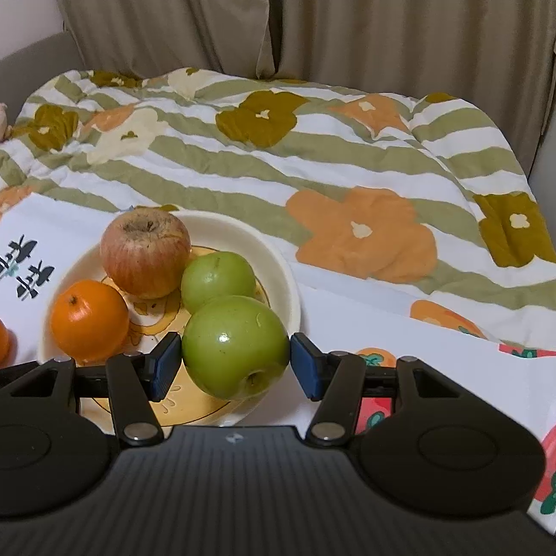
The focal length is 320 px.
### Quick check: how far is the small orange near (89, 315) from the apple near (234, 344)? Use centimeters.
I'd say 12.4cm.

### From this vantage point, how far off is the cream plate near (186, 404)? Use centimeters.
Approximately 19.6cm.

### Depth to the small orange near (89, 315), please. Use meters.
It's about 0.198m away.

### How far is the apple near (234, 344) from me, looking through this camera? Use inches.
Looks like 4.8in.

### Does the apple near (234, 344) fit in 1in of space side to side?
No

